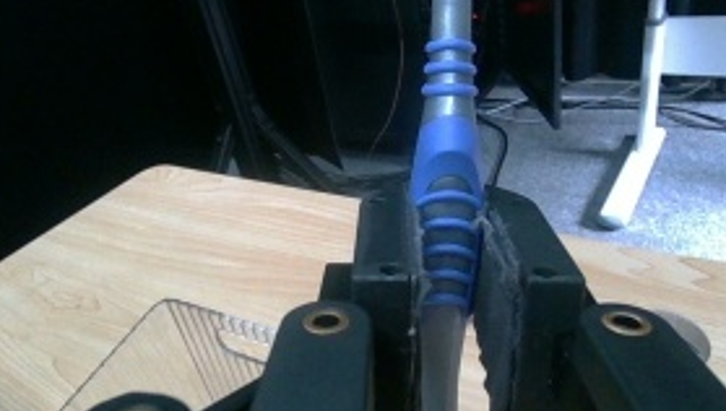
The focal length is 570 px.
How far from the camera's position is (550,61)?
156.2cm

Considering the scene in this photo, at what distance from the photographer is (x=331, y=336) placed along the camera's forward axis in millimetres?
68

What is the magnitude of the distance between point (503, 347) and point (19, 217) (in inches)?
50.12

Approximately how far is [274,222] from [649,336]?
0.46 meters

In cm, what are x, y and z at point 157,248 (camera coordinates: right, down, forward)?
(-18.4, 3.9, 51.4)

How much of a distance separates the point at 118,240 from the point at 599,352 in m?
0.54

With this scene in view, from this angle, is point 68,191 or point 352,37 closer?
point 68,191

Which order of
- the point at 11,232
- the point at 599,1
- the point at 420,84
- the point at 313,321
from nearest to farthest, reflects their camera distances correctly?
the point at 313,321 < the point at 11,232 < the point at 420,84 < the point at 599,1

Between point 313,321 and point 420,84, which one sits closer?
point 313,321

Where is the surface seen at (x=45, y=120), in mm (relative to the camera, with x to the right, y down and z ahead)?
(-639, -170, 1164)

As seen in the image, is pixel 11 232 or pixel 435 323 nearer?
pixel 435 323

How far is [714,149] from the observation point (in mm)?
1540

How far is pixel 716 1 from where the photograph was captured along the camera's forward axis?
1588 millimetres

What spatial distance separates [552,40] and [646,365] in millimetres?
1585

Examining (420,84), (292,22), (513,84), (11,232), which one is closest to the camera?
(11,232)

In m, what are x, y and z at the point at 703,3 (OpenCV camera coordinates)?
(1.003, -0.594, 1.616)

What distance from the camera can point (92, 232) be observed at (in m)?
0.56

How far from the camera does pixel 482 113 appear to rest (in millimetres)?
2031

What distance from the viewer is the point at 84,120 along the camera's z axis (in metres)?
1.24

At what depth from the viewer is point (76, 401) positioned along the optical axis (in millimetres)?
222

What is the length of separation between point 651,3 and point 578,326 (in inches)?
60.50

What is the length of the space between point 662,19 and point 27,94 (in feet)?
4.70

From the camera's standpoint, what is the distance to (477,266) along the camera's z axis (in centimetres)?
9.5
